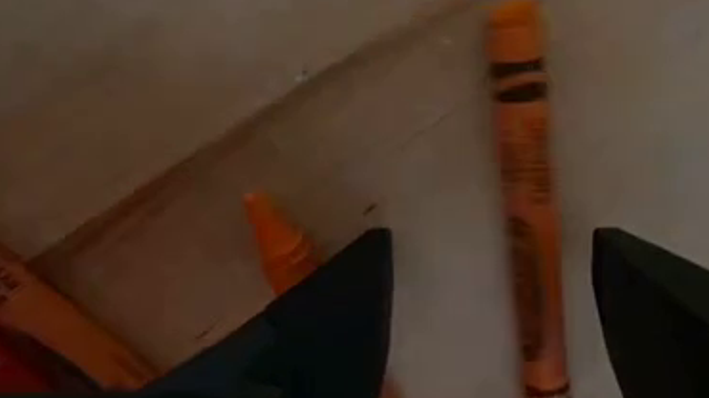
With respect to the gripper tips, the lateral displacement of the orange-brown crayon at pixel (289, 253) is 0.034 meters to the left.
